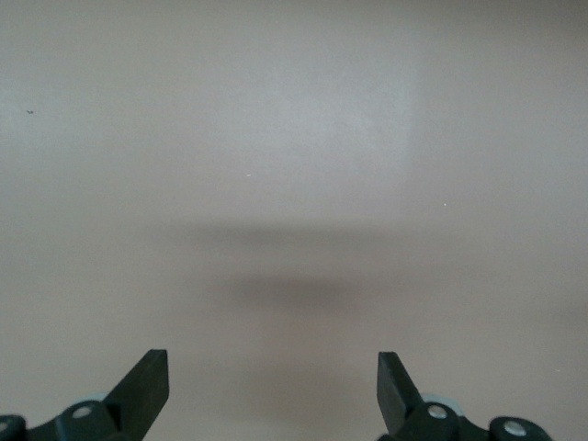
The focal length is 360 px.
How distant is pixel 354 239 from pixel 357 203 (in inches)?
1.99

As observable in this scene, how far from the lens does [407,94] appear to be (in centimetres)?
47.1

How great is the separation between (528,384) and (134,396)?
599 mm

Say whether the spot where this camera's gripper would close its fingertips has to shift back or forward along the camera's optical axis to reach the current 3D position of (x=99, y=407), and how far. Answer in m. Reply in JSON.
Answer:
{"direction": "back", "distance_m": 0.058}

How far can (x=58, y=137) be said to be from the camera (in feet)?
1.603

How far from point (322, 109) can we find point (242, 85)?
0.112 metres

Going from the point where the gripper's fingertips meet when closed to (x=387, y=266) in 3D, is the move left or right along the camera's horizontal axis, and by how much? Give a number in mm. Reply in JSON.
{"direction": "right", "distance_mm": 138}

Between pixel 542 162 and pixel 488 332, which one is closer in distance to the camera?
pixel 542 162

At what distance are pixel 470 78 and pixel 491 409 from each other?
0.481 m

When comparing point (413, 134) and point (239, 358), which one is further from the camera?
point (239, 358)

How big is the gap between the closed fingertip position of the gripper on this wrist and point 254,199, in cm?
34.8

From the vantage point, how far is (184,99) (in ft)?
1.568

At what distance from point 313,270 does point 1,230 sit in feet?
1.489

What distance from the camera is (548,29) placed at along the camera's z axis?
0.455m

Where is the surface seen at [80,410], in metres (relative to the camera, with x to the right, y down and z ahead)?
(-0.063, 0.054, 0.103)

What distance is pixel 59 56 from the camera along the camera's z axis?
0.473 metres

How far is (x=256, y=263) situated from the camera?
50.8cm

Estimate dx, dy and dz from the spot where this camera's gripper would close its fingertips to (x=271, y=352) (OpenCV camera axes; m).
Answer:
(-0.027, 0.127, 0.363)

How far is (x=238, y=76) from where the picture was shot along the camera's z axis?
0.472 m

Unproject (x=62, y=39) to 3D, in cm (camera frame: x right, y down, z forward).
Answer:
(-31.3, -24.7, 47.0)

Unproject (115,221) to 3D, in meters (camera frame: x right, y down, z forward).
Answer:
(-0.258, -0.004, 0.504)

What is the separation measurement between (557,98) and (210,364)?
0.608 metres

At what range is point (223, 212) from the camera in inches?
19.64

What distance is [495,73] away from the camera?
0.464 m

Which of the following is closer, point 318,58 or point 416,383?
point 318,58
